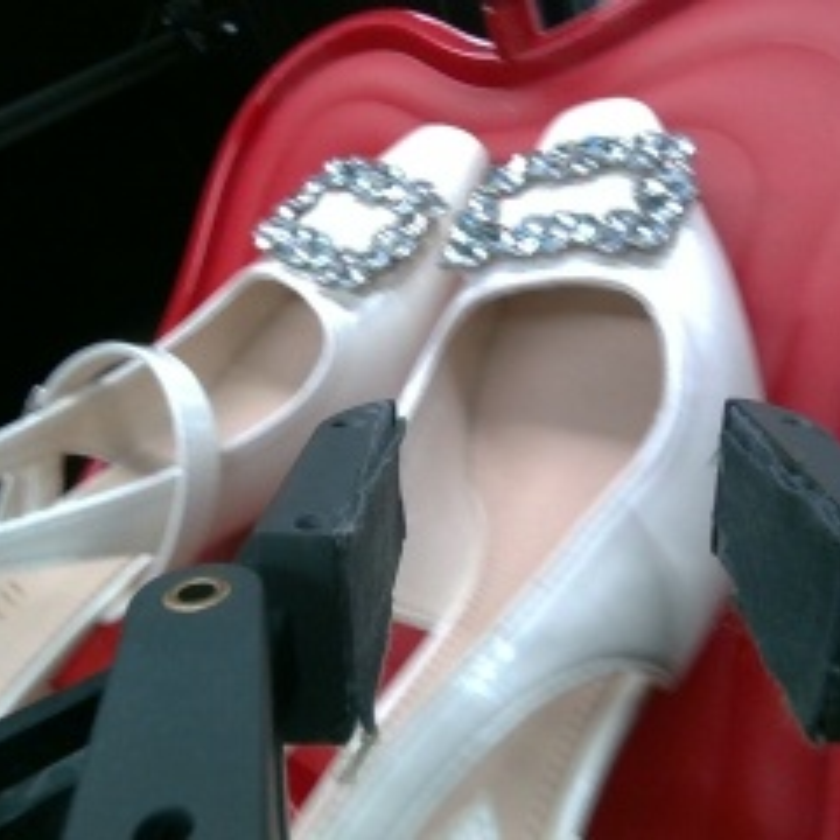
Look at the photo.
To drag a selection box from the center of the shoe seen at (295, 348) to the center of the sparkling buckle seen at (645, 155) in top-origin pixel coordinates, would the y displacement be negative or positive?
=> negative
If I drag the shoe straight away from the sparkling buckle, which way does it move in the image, left or right?
=> left
If each object's y is its pixel distance from the top edge of the image, which is farther from zero, the sparkling buckle or the shoe?
=> the shoe
If someone named the wrong side of the sparkling buckle for the shoe from the camera's view, which side would a correction say: right or left?
=> left
